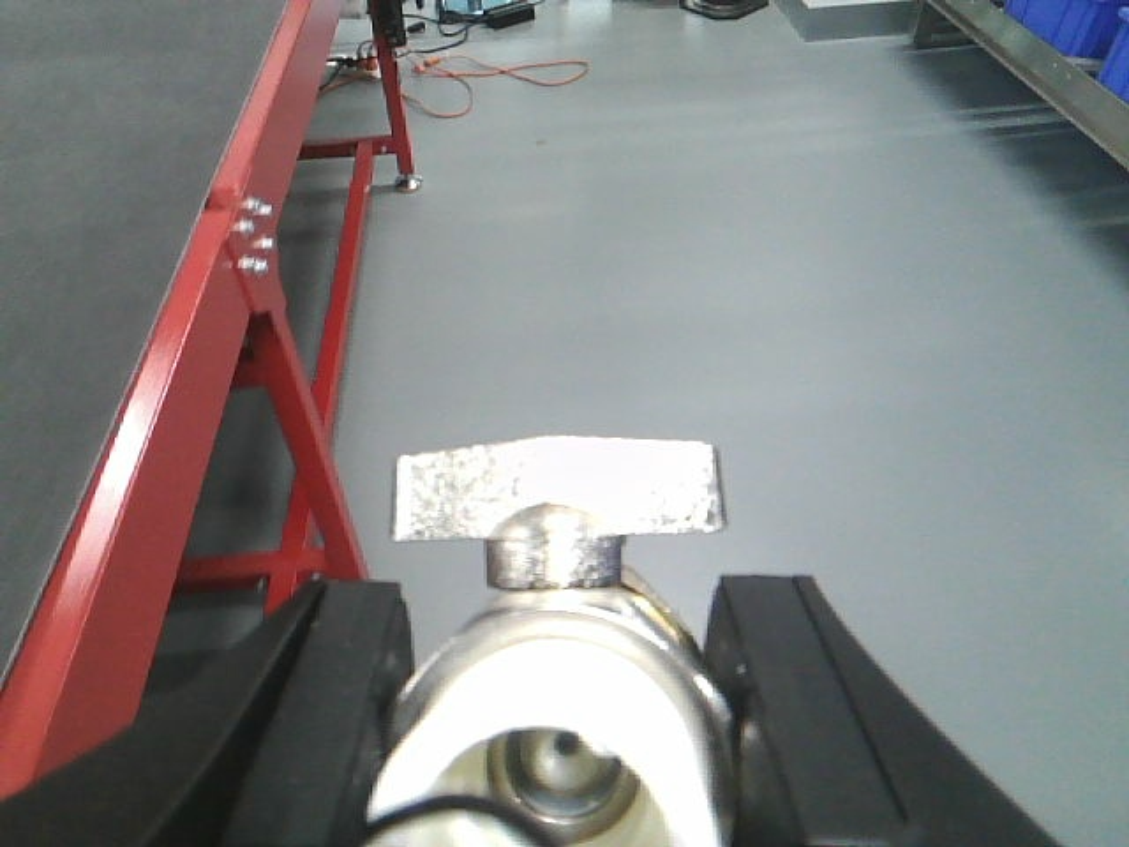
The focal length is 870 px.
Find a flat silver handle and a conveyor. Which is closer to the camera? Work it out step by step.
Flat silver handle: pixel (558, 491), depth ≈ 14.7 cm
Conveyor: pixel (106, 212), depth ≈ 87.5 cm
Comparison: 14.7 < 87.5
Closer: flat silver handle
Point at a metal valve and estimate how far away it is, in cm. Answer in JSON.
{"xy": [558, 706], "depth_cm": 10.3}
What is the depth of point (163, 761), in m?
0.081
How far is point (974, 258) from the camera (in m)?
1.947
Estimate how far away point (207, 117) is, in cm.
102.8
